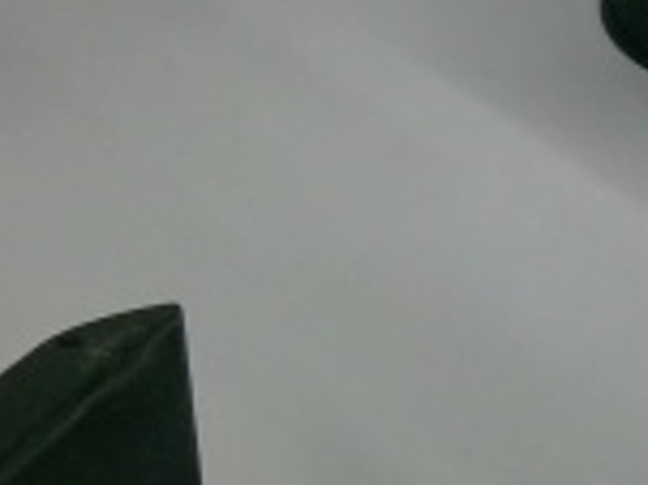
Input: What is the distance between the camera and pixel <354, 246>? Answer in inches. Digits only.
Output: 8.7
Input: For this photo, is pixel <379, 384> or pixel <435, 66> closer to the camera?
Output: pixel <379, 384>
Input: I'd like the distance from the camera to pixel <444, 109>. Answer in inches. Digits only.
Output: 9.9
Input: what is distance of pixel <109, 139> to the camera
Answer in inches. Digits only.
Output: 10.3
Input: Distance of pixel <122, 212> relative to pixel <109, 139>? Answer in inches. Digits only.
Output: 1.2
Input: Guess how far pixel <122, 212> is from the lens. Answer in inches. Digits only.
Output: 9.5
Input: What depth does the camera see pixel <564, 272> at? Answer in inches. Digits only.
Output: 8.0
